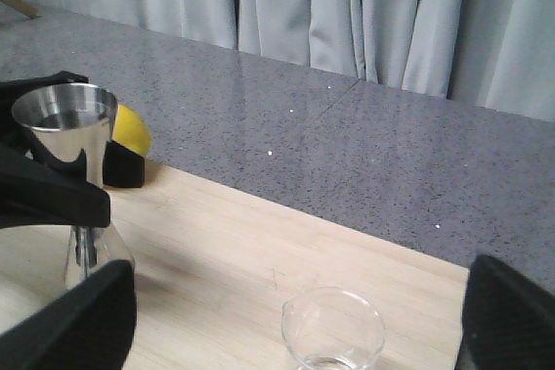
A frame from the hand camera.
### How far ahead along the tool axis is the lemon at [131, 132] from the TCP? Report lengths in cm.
28.0

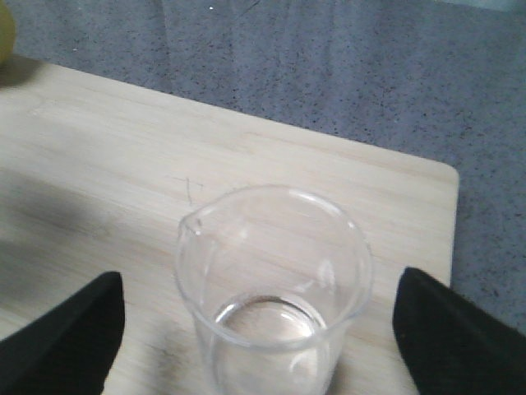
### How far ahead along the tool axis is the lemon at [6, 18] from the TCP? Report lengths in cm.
17.9

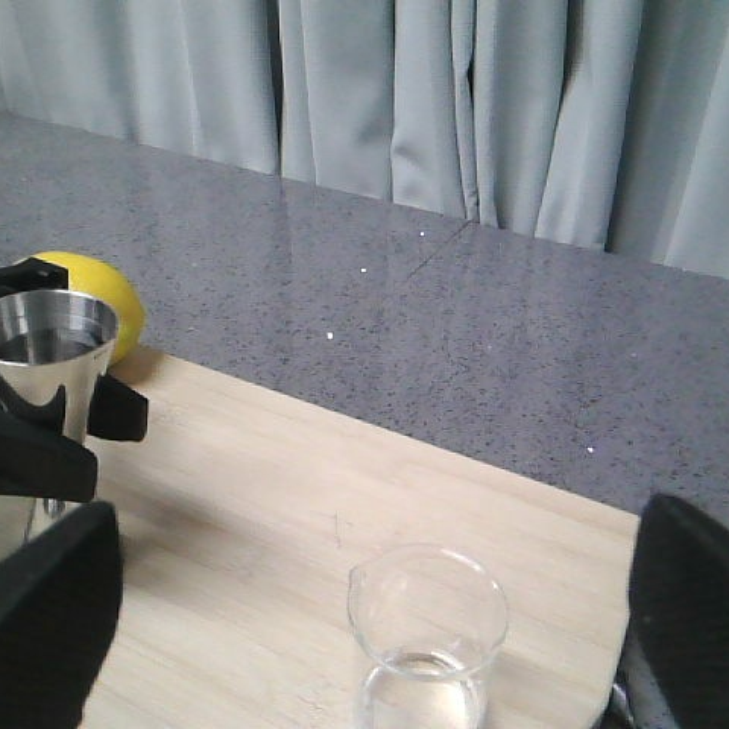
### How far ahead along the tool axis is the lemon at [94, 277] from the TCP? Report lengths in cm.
28.1

